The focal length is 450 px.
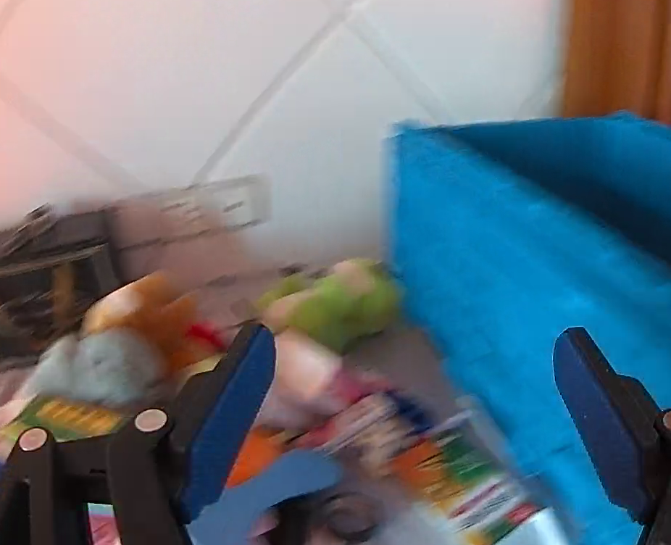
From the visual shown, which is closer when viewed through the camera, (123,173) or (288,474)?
(288,474)

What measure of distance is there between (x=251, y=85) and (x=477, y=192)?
0.428 meters

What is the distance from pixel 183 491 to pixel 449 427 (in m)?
0.457

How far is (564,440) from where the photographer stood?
27.9 centimetres

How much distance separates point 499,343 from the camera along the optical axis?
343 mm

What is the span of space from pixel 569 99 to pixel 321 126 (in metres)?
0.478

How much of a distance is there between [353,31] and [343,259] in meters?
0.405

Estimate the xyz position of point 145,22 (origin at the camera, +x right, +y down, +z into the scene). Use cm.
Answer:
(-28.5, -33.5, 51.7)

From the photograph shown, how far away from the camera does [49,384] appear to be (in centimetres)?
32.8

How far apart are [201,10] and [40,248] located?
0.398 meters

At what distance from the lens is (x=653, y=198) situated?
519 mm

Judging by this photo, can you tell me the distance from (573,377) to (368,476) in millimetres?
396

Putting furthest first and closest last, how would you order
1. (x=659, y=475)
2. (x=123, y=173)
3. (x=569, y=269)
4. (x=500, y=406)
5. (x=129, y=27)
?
(x=123, y=173), (x=129, y=27), (x=500, y=406), (x=569, y=269), (x=659, y=475)

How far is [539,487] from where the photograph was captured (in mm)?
396

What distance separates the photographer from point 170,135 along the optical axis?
0.616 metres

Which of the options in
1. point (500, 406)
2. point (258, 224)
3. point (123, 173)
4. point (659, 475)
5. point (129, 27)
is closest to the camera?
point (659, 475)

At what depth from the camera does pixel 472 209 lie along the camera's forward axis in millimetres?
346

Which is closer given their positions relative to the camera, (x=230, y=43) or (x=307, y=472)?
(x=307, y=472)

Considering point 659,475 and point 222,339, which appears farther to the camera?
point 222,339

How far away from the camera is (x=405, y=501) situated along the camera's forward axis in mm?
411

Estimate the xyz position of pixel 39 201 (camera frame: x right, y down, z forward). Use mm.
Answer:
(-470, -90, 580)

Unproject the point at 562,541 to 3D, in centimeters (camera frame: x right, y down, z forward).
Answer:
(20.4, 27.4, 33.8)

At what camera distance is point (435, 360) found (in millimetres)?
580
